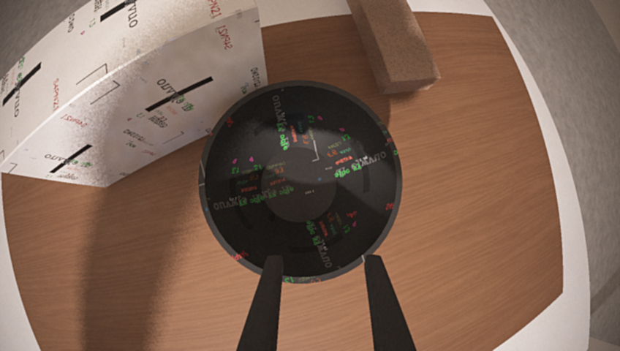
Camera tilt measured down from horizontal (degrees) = 82
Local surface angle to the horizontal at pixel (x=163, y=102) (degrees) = 90
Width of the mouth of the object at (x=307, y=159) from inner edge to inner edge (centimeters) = 11.6
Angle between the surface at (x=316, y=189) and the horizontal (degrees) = 0
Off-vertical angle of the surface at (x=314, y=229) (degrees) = 40
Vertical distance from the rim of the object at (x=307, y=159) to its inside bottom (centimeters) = 4.5
